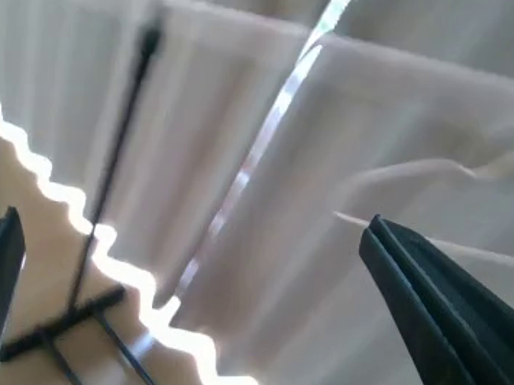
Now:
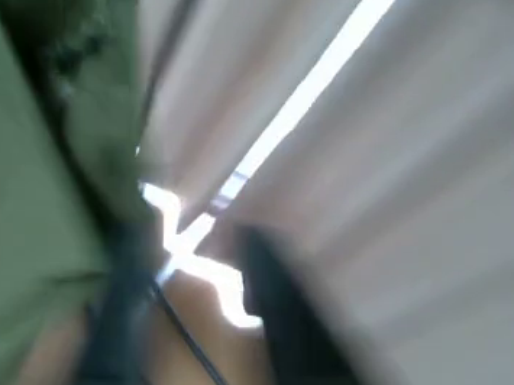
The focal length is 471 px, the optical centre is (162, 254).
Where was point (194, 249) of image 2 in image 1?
[169, 322]
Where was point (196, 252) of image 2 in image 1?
[171, 324]
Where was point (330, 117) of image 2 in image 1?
[256, 196]
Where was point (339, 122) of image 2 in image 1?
[264, 199]
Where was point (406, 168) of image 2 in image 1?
[320, 232]
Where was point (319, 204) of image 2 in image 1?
[262, 269]
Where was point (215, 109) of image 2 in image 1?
[167, 197]
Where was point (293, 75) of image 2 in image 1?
[222, 166]
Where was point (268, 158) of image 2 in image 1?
[216, 234]
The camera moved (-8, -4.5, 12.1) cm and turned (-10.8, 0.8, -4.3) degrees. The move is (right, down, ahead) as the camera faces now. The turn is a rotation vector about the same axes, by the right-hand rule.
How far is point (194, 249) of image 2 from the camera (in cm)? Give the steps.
In image 1: (169, 322)
Lens distortion: small
With the camera's turn undone = (169, 322) rotated by (10.8, -0.8, 4.3) degrees = (161, 233)
Shift in x = 161 - 194 = -33 px
Pixels from centre = 161 - 162 = -1 px
Depth = (focal length × move right - pixels from centre × move ahead) / shift = (471 × (-8) - (-1) × 12.1) / (-33) = (-3768 - (-12.1)) / (-33) = -3755.9 / (-33) = 113.8 cm
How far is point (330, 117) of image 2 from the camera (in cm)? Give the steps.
In image 1: (256, 196)
Lens distortion: small
With the camera's turn undone = (256, 196) rotated by (10.8, -0.8, 4.3) degrees = (261, 110)
Shift in x = 261 - 330 = -69 px
Pixels from centre = 261 - 162 = 99 px
Depth = (focal length × move right - pixels from centre × move ahead) / shift = (471 × (-8) - 99 × 12.1) / (-69) = (-3768 - 1197.9) / (-69) = -4965.9 / (-69) = 72.0 cm
